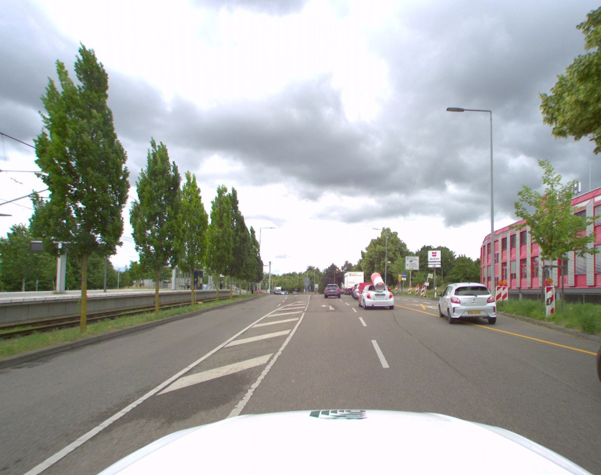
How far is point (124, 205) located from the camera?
12.7 metres

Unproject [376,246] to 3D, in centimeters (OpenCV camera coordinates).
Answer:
(1468, 190, 6488)

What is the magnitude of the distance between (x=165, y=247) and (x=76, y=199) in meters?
5.64

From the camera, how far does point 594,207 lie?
2330 centimetres

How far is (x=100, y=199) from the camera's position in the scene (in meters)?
11.3

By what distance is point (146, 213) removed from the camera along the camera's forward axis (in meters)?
16.6

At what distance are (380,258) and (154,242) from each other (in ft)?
167

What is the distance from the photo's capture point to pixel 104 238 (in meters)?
11.3

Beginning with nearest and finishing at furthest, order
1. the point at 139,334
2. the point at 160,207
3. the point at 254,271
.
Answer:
the point at 139,334 < the point at 160,207 < the point at 254,271

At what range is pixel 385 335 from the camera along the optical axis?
9.23 metres

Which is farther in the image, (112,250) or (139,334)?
(112,250)

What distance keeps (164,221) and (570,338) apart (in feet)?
54.2

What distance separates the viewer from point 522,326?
1040cm

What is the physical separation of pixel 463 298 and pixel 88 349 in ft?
36.1

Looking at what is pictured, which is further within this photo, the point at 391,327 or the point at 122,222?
the point at 122,222

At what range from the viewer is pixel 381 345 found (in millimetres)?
7697

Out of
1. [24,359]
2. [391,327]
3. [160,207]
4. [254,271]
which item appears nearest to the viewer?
[24,359]

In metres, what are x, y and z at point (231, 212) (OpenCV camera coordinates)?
(-6.38, -2.15, 33.96)

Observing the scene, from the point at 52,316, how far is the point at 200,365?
1596 centimetres

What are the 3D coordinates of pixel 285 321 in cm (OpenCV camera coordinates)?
(-56, 322, 1307)

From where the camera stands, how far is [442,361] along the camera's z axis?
604 cm

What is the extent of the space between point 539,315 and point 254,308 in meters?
14.5
